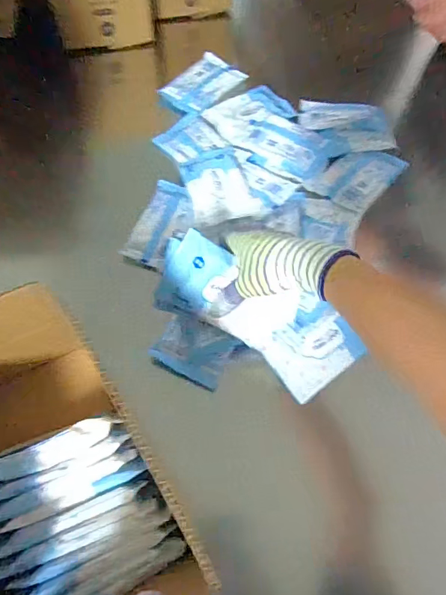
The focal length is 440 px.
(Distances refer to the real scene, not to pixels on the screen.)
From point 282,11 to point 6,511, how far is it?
1.158 metres

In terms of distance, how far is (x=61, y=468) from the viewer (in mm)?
367

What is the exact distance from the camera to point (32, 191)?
2.738 ft

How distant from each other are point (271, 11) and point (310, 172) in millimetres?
662

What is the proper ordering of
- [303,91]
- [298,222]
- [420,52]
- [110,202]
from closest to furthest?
1. [298,222]
2. [110,202]
3. [420,52]
4. [303,91]

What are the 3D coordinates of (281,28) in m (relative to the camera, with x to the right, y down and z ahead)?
(0.145, -0.666, 1.081)

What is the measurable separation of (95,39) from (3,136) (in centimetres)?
24.1

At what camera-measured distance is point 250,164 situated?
64.3 centimetres

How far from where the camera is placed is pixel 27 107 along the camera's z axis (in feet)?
2.541

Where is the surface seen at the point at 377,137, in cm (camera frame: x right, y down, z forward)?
(24.6, -25.3, 69.3)

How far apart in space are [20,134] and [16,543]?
689mm

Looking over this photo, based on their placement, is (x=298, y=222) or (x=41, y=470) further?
(x=298, y=222)

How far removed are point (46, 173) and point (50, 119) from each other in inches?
3.89

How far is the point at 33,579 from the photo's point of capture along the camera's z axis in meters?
0.330

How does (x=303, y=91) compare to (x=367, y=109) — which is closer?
(x=367, y=109)

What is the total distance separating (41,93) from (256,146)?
415 mm

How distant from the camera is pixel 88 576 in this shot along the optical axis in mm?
338

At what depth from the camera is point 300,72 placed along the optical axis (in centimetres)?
113.2

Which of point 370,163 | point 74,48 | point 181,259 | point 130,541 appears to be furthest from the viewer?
point 74,48

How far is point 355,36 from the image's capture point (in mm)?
1070

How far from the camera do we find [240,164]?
63.9cm

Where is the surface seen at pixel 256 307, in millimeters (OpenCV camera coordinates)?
(40, 12, 518)

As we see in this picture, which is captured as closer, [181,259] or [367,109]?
[181,259]
